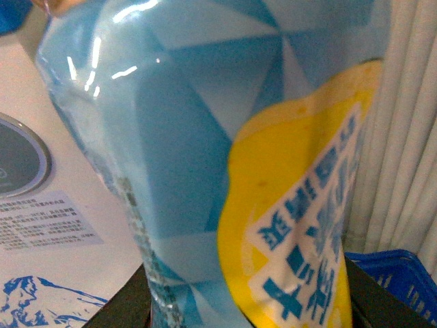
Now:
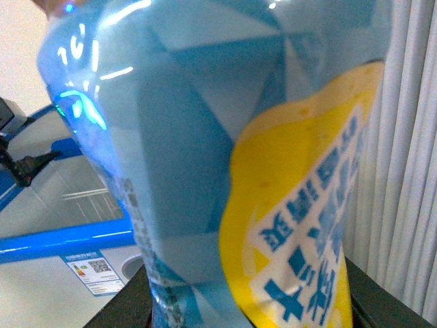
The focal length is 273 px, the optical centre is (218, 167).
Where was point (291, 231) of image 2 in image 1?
moved
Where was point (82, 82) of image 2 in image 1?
moved
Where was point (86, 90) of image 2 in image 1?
moved
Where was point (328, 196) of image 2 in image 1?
moved
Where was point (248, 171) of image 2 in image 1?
moved
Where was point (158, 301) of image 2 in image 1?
moved
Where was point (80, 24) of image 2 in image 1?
moved
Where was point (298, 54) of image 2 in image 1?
moved
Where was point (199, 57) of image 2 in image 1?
moved
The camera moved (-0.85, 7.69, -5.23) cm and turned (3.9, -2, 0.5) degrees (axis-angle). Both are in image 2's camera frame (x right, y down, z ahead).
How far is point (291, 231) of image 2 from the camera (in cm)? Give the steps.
Same point in image 1: it moved, so can't triangulate
Estimated depth ≈ 5.9 cm
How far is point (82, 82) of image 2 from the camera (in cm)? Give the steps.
Same point in image 1: it moved, so can't triangulate
Estimated depth ≈ 5.1 cm
